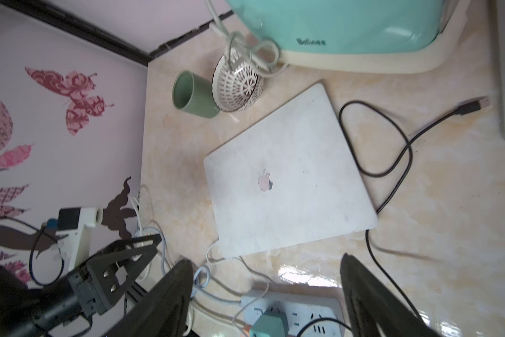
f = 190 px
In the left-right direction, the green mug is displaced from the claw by 0.14 meters left.
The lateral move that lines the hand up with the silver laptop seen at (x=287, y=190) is 0.03 meters right.
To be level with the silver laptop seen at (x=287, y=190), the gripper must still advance 0.21 meters.
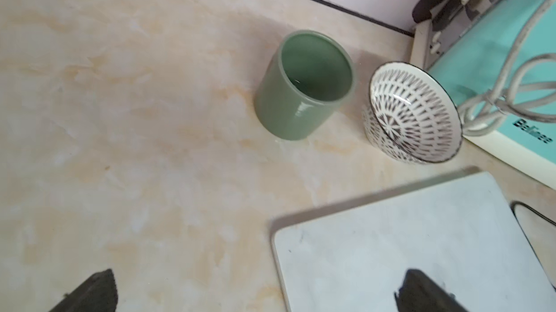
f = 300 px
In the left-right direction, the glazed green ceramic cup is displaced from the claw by 0.06 meters right.
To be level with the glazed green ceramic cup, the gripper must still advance 0.25 meters.
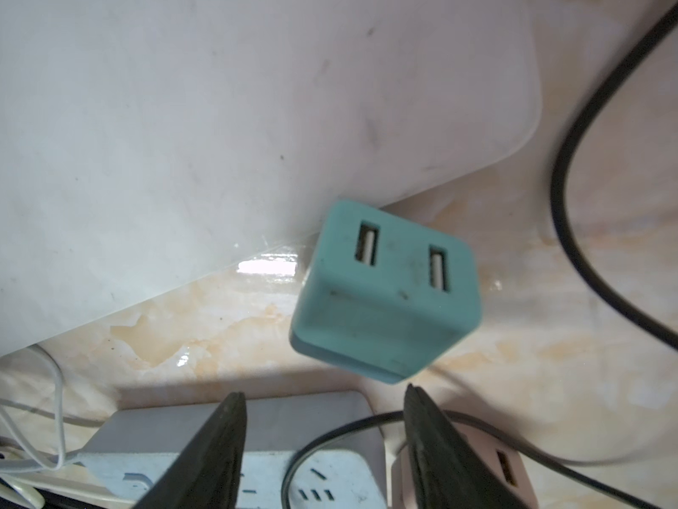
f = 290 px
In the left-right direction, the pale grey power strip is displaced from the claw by 0.10 meters left.
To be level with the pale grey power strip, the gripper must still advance 0.03 meters.
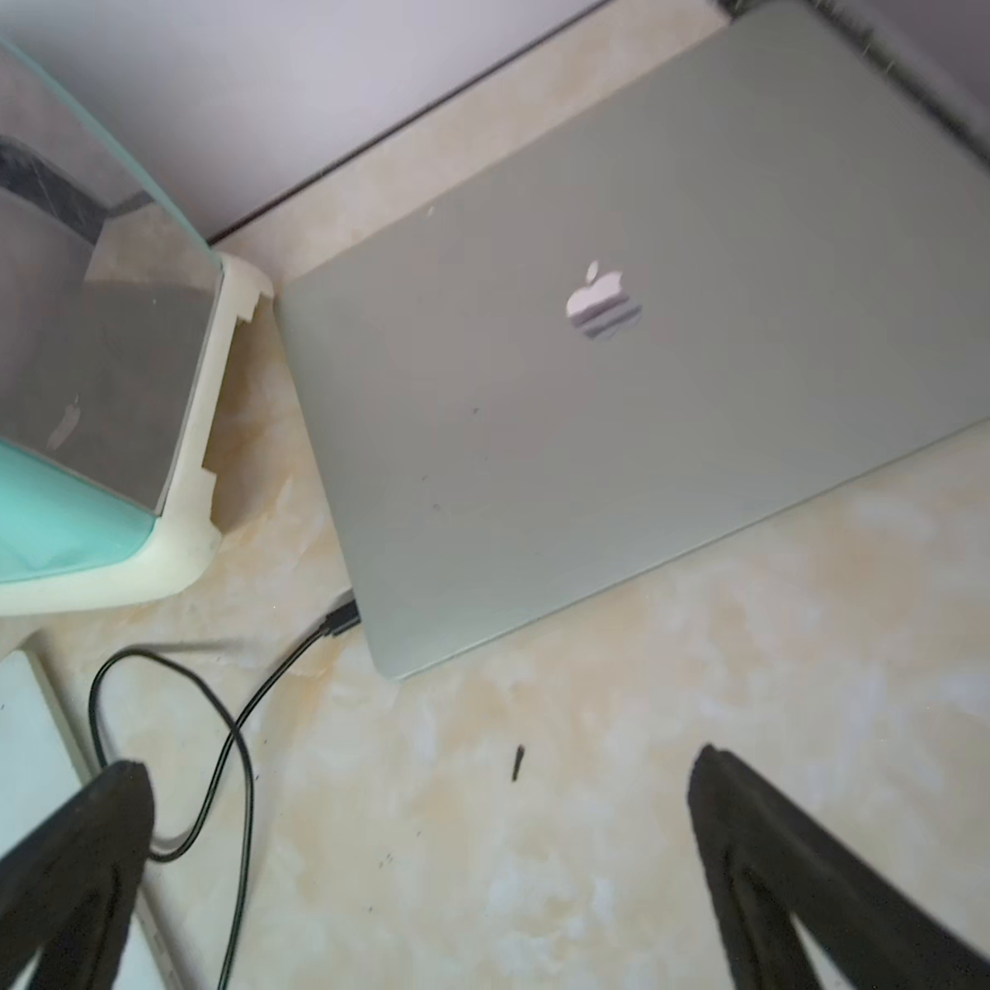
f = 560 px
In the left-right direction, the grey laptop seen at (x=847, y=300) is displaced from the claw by 0.18 meters right.
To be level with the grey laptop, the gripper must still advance 0.18 meters.
